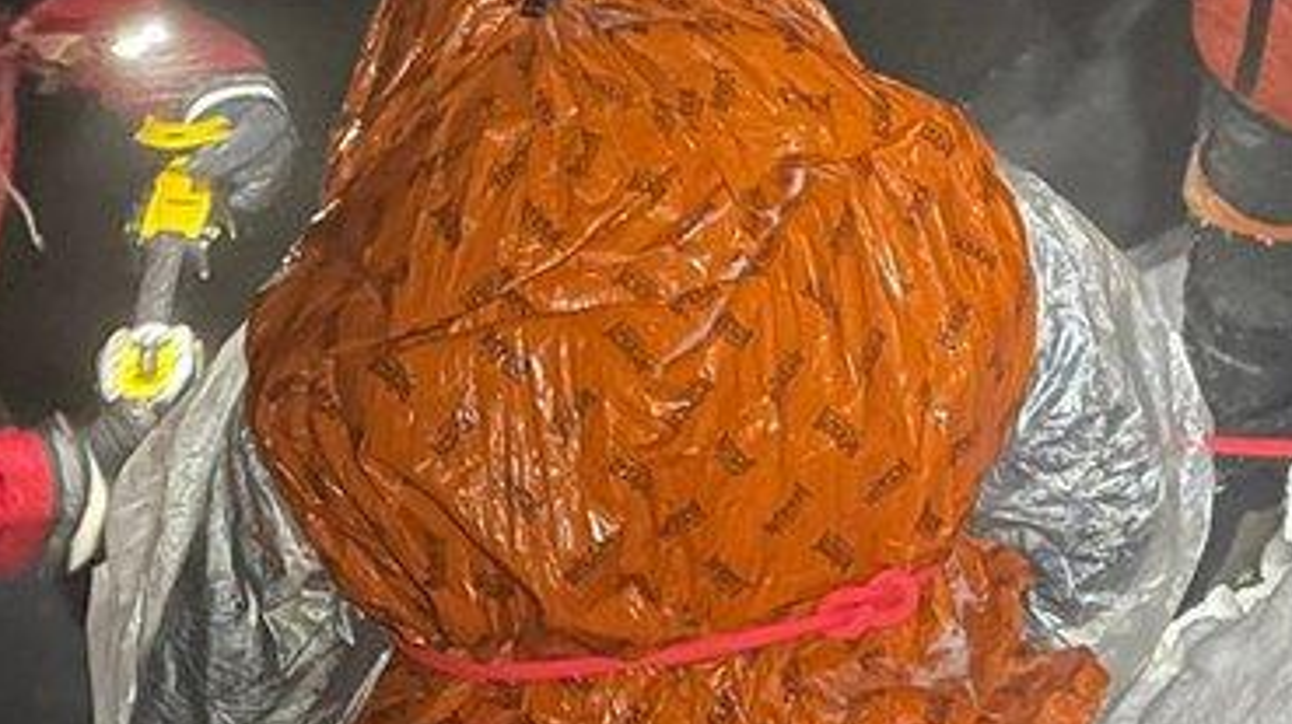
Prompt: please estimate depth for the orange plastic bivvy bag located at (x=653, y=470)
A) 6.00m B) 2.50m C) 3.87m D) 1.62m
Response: D)

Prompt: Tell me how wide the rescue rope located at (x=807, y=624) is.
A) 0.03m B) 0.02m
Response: B)

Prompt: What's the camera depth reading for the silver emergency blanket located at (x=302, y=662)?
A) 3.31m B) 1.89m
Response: B)

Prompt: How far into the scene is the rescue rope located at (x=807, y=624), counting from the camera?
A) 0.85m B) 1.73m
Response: B)

